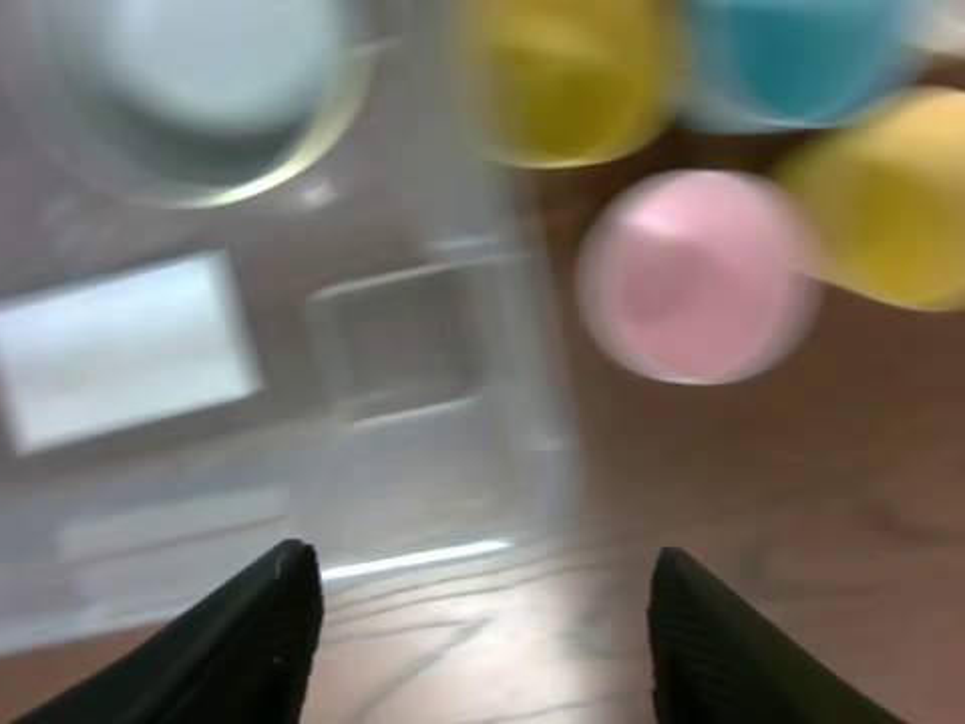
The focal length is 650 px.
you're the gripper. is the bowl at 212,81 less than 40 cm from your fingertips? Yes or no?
Yes.
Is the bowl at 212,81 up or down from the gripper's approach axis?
Up.
